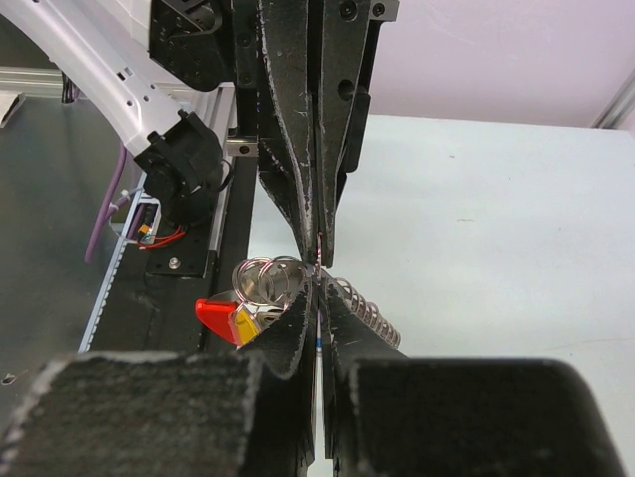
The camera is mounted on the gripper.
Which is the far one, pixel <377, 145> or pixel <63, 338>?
Pixel <377, 145>.

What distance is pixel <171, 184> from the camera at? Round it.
Estimated at 0.45 m.

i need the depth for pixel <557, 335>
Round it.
0.48 m.

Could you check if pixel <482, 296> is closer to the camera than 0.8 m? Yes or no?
Yes.

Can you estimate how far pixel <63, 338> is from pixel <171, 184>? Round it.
It comes to 0.21 m.

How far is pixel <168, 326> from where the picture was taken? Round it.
Estimated at 0.45 m.

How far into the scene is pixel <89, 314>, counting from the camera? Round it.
Depth: 0.45 m.

